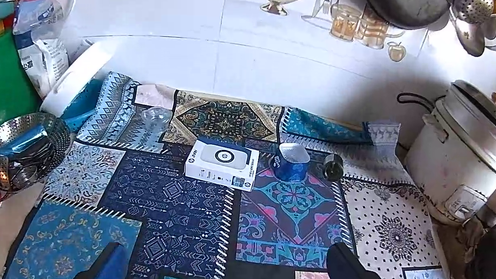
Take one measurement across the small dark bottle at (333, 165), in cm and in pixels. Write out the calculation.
Actual size ~ 5.1 cm
Edge pixels: (333, 153), (333, 181)
Size in pixels = 181 - 153 = 28 px
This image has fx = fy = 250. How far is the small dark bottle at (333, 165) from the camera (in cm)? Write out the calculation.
Distance = focal length * actual size / size in pixels = 250 * 5.1 / 28 = 45.5 cm
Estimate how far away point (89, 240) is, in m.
0.309
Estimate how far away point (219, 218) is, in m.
0.370
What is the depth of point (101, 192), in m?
0.369
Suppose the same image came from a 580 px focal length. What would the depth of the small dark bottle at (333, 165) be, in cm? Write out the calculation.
Distance = focal length * actual size / size in pixels = 580 * 5.1 / 28 = 105.6 cm
